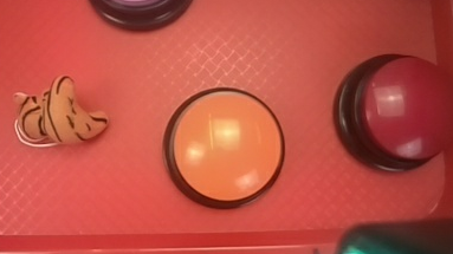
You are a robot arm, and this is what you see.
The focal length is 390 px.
Could a parallel gripper set to 4 cm close around the orange button at pixel <225, 148>? -> no
Compute the norm of the vector from the orange button at pixel <225, 148> to the tiger at pixel <62, 114>. Measure in centimeters. Just the number. -> 10.8
